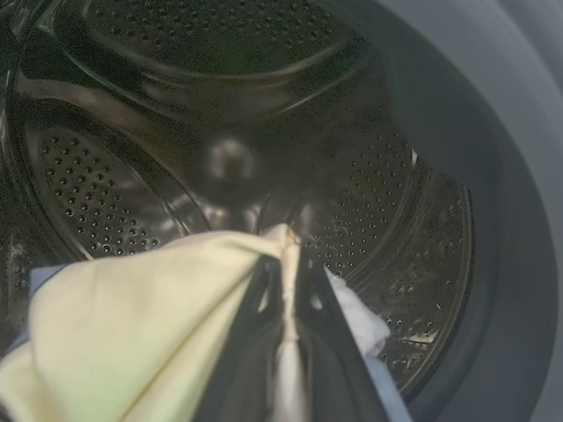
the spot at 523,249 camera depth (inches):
4.7
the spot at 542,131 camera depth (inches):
3.4
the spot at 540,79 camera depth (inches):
3.2
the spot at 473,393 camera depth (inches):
6.6
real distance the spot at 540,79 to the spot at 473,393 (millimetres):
144
